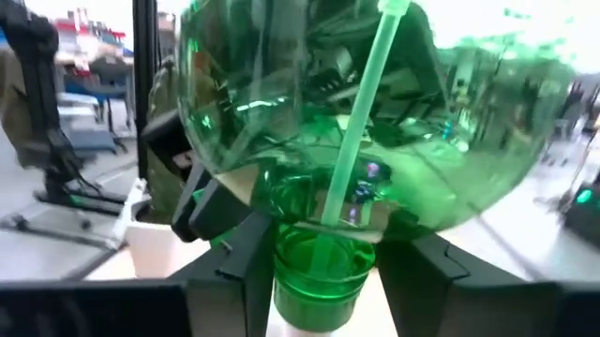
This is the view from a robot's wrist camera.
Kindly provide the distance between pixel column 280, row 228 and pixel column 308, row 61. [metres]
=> 0.051m
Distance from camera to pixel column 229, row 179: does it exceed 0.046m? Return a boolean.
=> true
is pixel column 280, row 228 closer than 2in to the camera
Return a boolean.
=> false
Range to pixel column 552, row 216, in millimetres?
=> 3144mm
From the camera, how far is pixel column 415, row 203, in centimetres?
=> 7.0cm
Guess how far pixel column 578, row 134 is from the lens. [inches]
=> 165.0in
